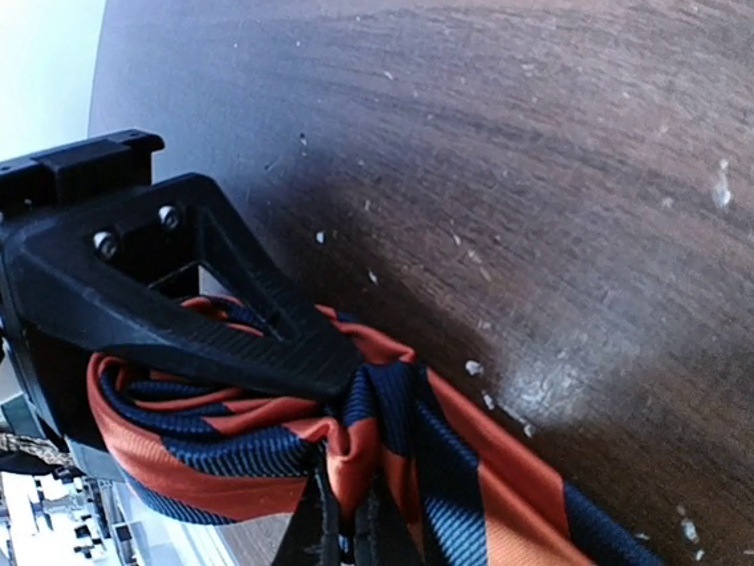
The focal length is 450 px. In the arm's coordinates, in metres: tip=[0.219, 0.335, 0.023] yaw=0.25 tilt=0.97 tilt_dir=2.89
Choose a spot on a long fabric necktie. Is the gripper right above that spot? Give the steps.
Long fabric necktie: pixel (206, 453)
Spot straight below the gripper: (392, 467)
Offset right in the picture ≈ -0.007 m
Offset up in the picture ≈ 0.014 m
Picture right, in the arm's axes = (cos(yaw), sin(yaw)) = (cos(0.25), sin(0.25)) = (0.969, 0.247)
Picture up, in the arm's axes = (-sin(yaw), cos(yaw)) = (-0.247, 0.969)
Move = offset right * picture right + offset up * picture up = -0.007 * (0.969, 0.247) + 0.014 * (-0.247, 0.969) = (-0.010, 0.012) m
Goal = tip + move = (0.219, 0.335) + (-0.010, 0.012) = (0.209, 0.347) m
Length of the move = sqrt((-0.010)^2 + 0.012^2) = 0.016 m
Lined up (within 0.02 m)? 0.016 < 0.02, so yes
